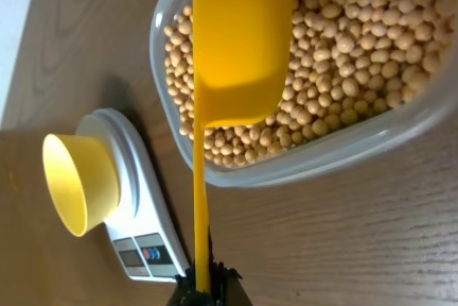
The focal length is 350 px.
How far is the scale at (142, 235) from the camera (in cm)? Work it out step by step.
Actual size ≈ 21.2 cm
Edges: (97, 111), (160, 280)
Size in pixels = √((160 - 97)² + (280 - 111)²) = 180 px
Depth = focal length × actual size / size in pixels = 350 × 21.2 / 180 = 41.2 cm
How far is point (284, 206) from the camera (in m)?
0.25
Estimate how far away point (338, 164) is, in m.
0.14
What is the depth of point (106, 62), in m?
0.41
